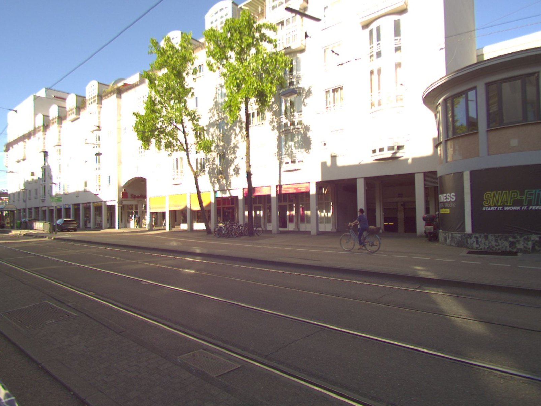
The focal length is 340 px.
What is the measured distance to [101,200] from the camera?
135 ft

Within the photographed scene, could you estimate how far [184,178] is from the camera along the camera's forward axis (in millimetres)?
31045

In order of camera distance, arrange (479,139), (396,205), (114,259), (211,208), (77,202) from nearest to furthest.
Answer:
(114,259), (479,139), (396,205), (211,208), (77,202)

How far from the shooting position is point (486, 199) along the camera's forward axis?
12.8 meters

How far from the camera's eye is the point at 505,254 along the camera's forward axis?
37.7 feet

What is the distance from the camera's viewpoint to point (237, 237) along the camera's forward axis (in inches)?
896

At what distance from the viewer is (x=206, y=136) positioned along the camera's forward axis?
29.2m

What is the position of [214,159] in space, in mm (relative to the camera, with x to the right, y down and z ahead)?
(-4818, -3628, 28584)

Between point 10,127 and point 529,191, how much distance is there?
8360cm

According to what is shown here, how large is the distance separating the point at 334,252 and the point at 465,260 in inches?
165

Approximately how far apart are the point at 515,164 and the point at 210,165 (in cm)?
2160

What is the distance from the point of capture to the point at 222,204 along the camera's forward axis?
3237 cm

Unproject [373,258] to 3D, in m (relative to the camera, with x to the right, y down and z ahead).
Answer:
(3.14, 1.66, 10.62)

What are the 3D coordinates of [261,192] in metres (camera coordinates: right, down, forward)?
(-0.74, -0.77, 25.48)

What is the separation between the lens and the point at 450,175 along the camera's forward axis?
1443 cm

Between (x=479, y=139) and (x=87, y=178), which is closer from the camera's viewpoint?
(x=479, y=139)

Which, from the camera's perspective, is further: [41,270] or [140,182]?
[140,182]

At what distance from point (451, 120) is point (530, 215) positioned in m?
4.49

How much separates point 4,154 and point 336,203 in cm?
7481

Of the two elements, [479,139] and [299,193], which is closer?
[479,139]

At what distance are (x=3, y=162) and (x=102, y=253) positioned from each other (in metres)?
72.8

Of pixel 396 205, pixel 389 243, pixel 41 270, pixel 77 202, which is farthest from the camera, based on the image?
pixel 77 202

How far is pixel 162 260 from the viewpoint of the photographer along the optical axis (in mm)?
11594
